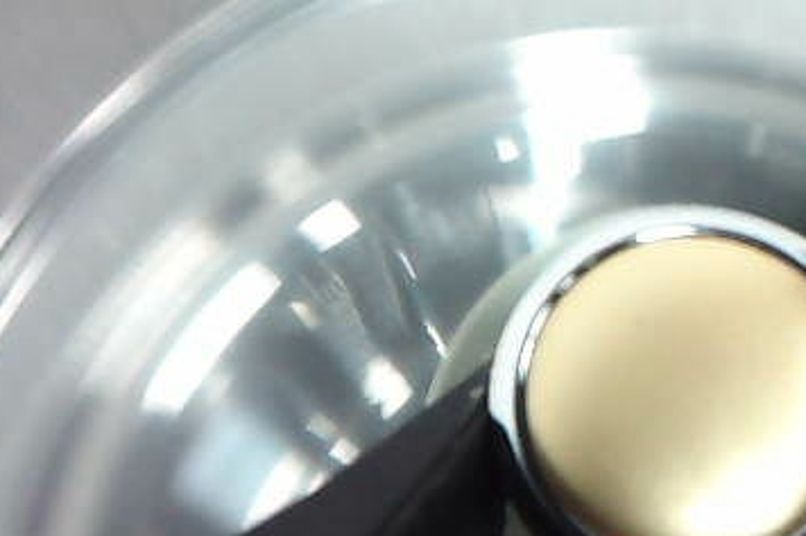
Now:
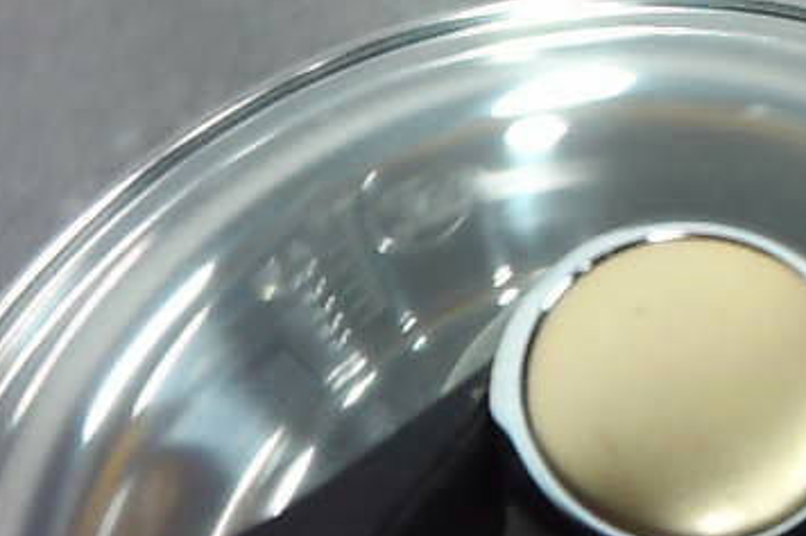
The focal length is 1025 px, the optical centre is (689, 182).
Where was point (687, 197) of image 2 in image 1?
hidden
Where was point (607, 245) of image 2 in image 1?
moved
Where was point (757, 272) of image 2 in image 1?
moved
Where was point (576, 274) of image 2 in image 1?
moved
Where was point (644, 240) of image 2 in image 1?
moved
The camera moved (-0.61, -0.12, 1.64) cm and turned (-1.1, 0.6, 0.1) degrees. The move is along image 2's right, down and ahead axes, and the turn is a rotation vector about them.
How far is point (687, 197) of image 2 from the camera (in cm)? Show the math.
Same point in image 1: hidden, so can't triangulate
Depth by eye ≈ 22.7 cm
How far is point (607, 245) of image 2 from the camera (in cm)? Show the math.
Same point in image 1: it moved, so can't triangulate
Depth by eye ≈ 11.8 cm
